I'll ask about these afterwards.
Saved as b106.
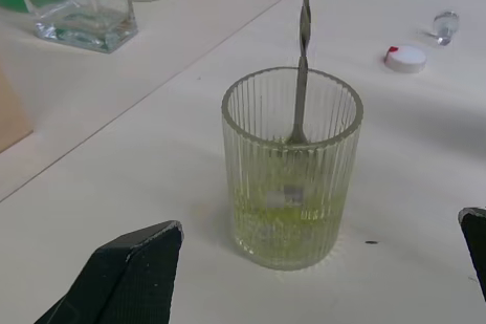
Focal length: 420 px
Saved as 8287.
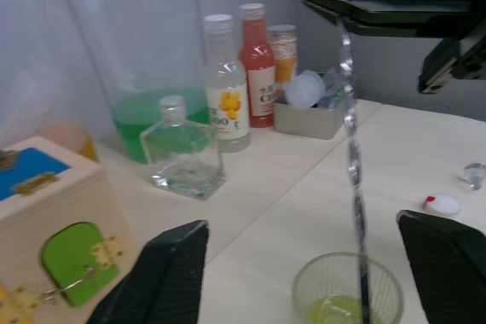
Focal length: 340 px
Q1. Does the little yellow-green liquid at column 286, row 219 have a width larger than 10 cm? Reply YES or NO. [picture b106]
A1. NO

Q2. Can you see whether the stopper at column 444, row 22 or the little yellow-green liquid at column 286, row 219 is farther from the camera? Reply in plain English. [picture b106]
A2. The stopper sits farther back.

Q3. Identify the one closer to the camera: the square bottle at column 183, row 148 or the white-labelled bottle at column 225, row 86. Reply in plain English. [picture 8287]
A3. The square bottle is nearer the lens.

